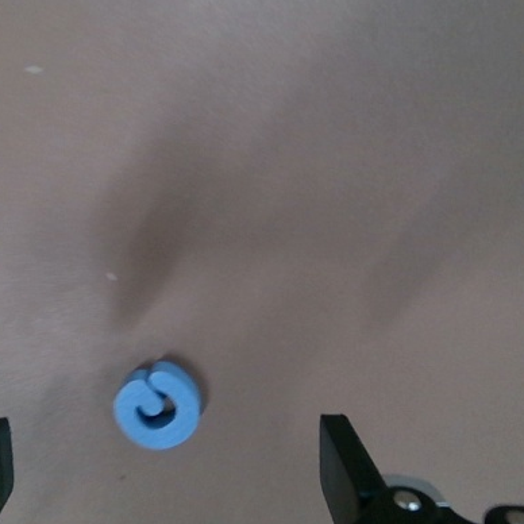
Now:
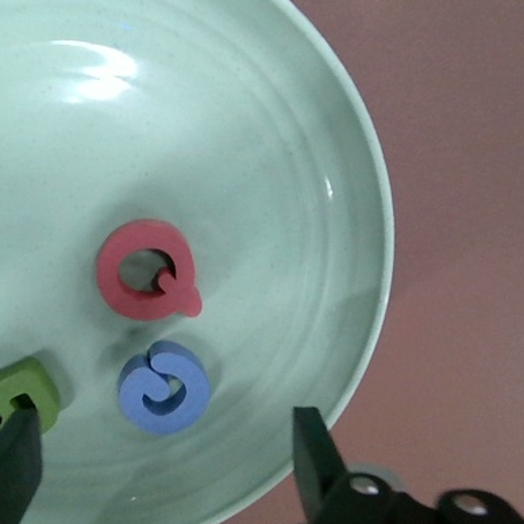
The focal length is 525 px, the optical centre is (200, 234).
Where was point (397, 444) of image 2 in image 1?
out of view
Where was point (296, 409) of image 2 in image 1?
on the gripper
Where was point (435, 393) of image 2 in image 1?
out of view
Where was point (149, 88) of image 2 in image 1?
out of view
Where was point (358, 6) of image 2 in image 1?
out of view
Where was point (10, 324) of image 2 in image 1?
out of view
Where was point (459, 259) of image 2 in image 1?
out of view
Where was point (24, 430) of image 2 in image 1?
on the gripper
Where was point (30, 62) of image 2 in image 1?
out of view
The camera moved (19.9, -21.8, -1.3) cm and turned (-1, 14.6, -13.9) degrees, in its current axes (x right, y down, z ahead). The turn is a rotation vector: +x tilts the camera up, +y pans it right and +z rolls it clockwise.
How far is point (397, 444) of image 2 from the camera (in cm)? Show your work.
In image 1: out of view, so can't triangulate
Estimated depth ≈ 21.2 cm
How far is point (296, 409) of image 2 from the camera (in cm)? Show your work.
In image 1: it moves with the camera, so can't triangulate
Estimated depth ≈ 14.8 cm
